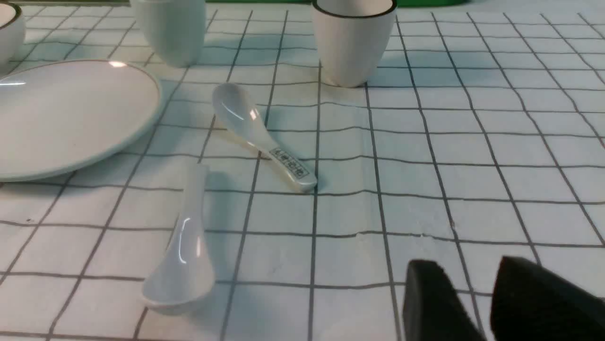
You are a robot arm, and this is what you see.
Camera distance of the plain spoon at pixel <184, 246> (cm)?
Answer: In this image, the depth of the plain spoon at pixel <184, 246> is roughly 27.9 centimetres.
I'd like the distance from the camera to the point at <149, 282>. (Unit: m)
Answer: In camera coordinates, the point at <149, 282> has a depth of 0.258 metres.
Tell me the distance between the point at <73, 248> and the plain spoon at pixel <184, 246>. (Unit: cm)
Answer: The segment joining the point at <73, 248> and the plain spoon at pixel <184, 246> has a length of 7.2 centimetres.
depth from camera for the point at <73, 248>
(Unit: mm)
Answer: The point at <73, 248> appears at a camera distance of 280 millimetres.
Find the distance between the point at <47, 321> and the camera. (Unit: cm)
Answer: In camera coordinates, the point at <47, 321> has a depth of 24.2 centimetres.
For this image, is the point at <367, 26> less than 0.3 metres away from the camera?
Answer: No
